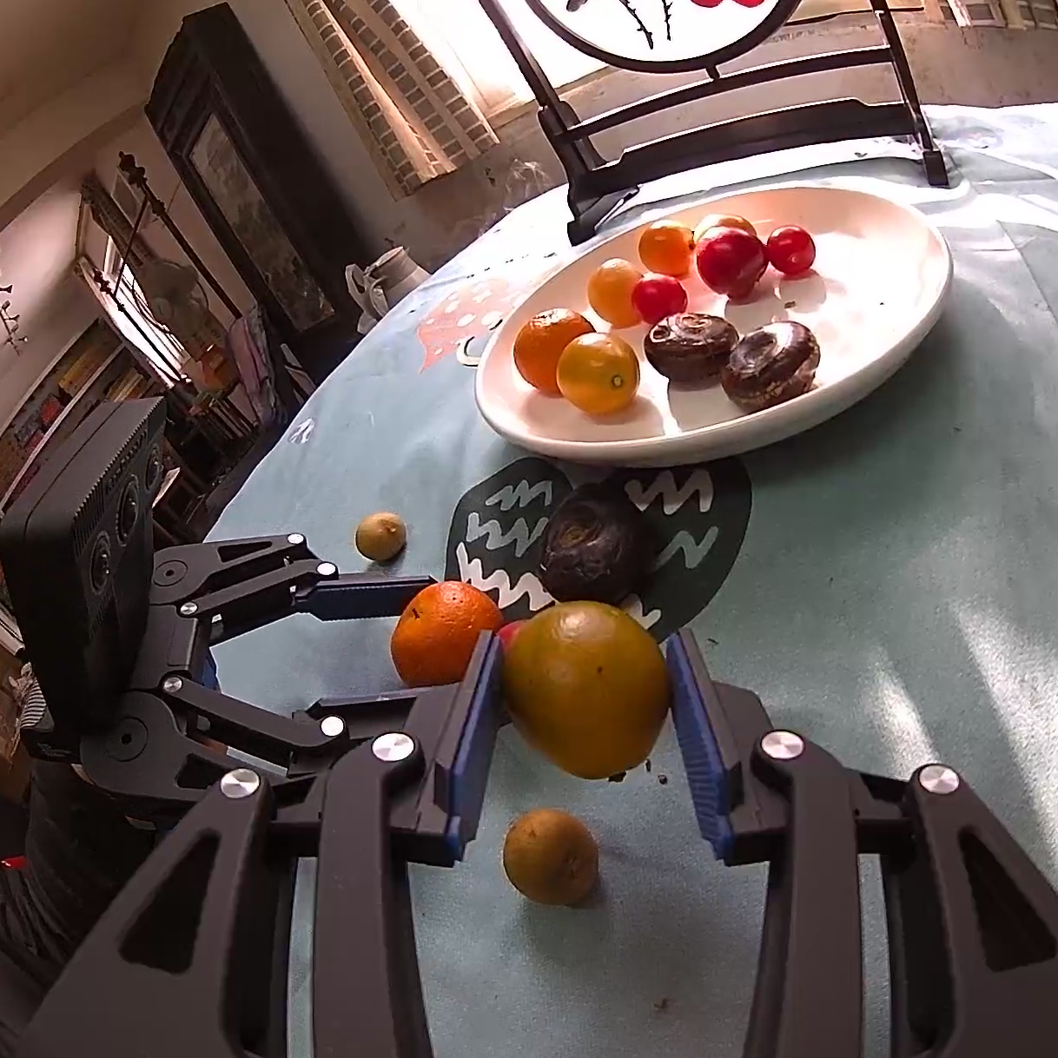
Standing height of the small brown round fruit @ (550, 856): 0.02 metres
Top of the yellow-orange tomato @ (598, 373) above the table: 0.04 metres
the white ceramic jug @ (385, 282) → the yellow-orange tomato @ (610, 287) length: 0.93 metres
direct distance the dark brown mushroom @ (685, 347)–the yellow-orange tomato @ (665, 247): 0.13 metres
